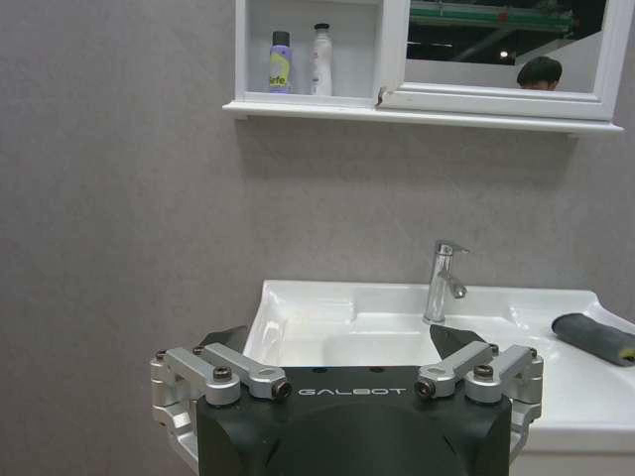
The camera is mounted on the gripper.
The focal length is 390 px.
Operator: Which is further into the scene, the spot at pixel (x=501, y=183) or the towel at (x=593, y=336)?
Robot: spot at pixel (x=501, y=183)
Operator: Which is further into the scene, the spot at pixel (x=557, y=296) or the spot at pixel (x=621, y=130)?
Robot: spot at pixel (x=557, y=296)
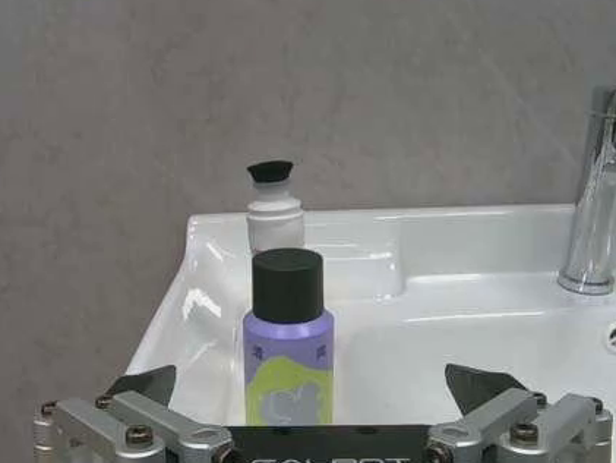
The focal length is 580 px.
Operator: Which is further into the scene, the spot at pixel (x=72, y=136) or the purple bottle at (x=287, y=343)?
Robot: spot at pixel (x=72, y=136)
